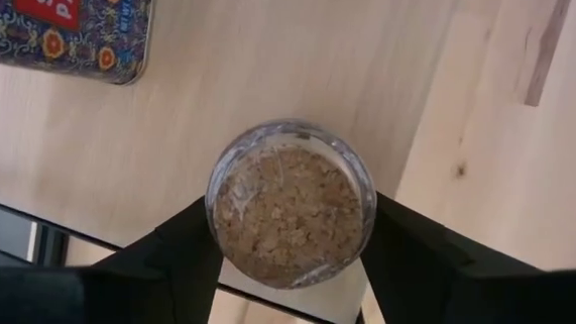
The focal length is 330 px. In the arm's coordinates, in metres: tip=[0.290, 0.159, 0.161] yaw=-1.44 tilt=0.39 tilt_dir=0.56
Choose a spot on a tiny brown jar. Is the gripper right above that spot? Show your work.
Tiny brown jar: at (291, 202)
Spot straight below the gripper: (294, 202)
Error right in the picture ≈ 0.003 m
Error up in the picture ≈ 0.007 m
Picture right, in the arm's axes = (cos(yaw), sin(yaw)) = (cos(-1.44), sin(-1.44)) = (0.130, -0.991)
Picture up, in the arm's axes = (-sin(yaw), cos(yaw)) = (0.991, 0.130)
Move = error right * picture right + error up * picture up = 0.003 * (0.130, -0.991) + 0.007 * (0.991, 0.130) = (0.007, -0.002) m
Goal = tip + move = (0.290, 0.159) + (0.007, -0.002) = (0.297, 0.157) m
Distance to move = sqrt(0.007^2 + (-0.002)^2) = 0.007 m
Lined up (within 0.02 m)? 0.007 < 0.02, so yes
